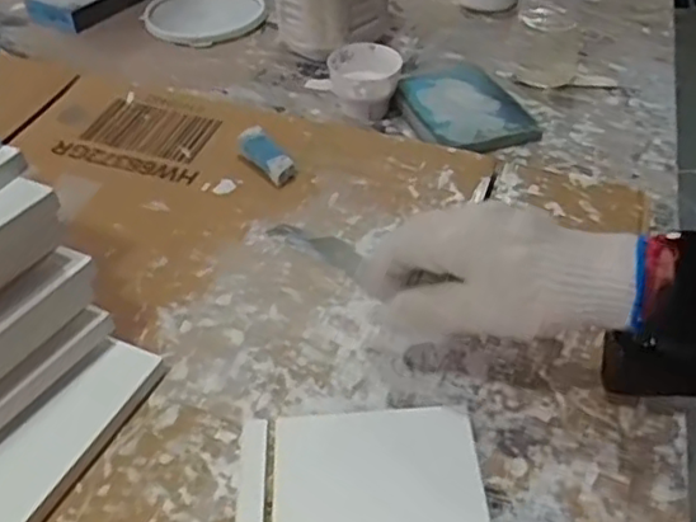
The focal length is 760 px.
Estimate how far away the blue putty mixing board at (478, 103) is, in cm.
67.1
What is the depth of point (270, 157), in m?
0.58
